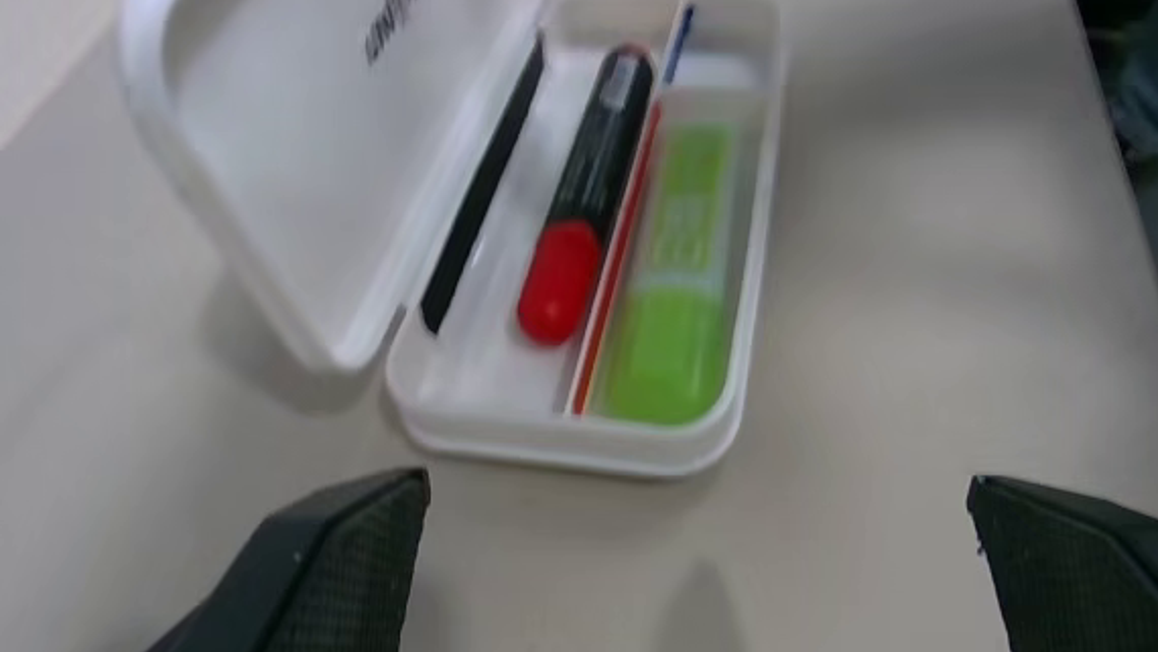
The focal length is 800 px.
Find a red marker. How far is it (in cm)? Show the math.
Pixel: (565, 258)
Edges: (559, 185), (618, 205)
Size in the image = sqrt((618 - 559)**2 + (205 - 185)**2) = 62 px
Actual size ~ 1.9 cm
Distance = focal length * actual size / size in the image = 800 * 1.9 / 62 = 24.5 cm
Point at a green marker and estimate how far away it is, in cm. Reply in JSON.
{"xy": [665, 372], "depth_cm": 20.3}
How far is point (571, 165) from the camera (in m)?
0.247
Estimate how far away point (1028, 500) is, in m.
0.090
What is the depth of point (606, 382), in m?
0.213
